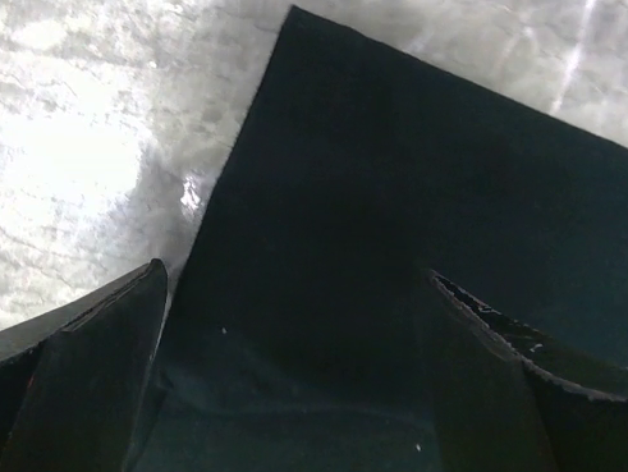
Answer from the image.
- pixel (x=76, y=218) depth estimate: 145 mm
- deeper object, pixel (x=521, y=302) vs pixel (x=132, y=284): pixel (x=521, y=302)
- range to pixel (x=7, y=365): 75 mm
- pixel (x=141, y=262) depth estimate: 153 mm
- distance from camera to pixel (x=595, y=189): 152 mm
- pixel (x=70, y=250) z-depth: 149 mm
